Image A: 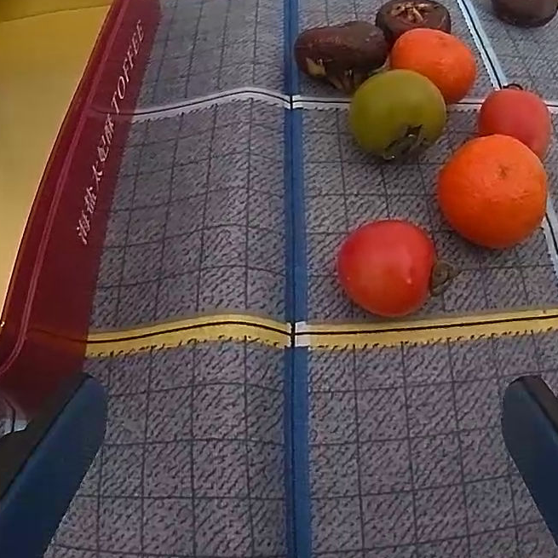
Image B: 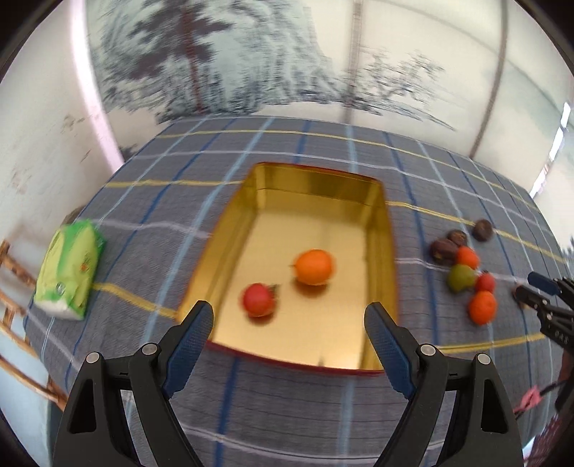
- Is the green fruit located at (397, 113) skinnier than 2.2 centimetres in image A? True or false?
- False.
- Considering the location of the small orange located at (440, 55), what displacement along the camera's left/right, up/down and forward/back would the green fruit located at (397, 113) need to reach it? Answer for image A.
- 2.3 centimetres to the right, 3.0 centimetres up, 1.8 centimetres forward.
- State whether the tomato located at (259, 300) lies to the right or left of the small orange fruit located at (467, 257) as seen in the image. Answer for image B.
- Left.
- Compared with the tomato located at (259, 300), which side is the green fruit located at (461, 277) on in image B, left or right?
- Right.
